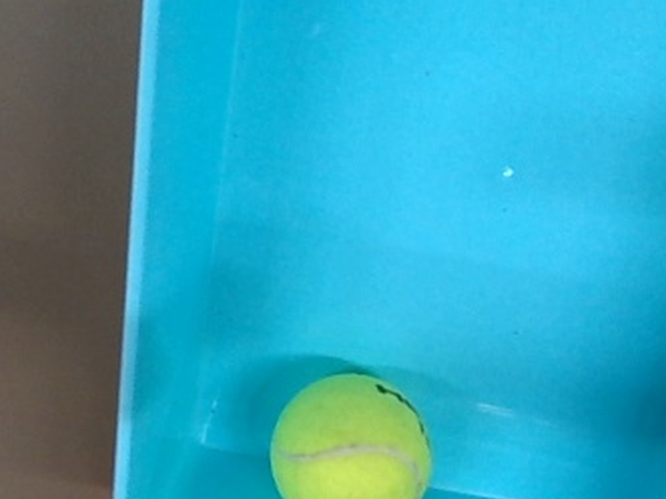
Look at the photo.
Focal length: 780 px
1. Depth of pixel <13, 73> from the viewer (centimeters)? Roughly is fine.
30cm
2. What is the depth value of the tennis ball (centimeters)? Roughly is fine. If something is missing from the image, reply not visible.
30cm
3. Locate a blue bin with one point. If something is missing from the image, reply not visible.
<217, 177>
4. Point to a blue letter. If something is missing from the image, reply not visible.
not visible
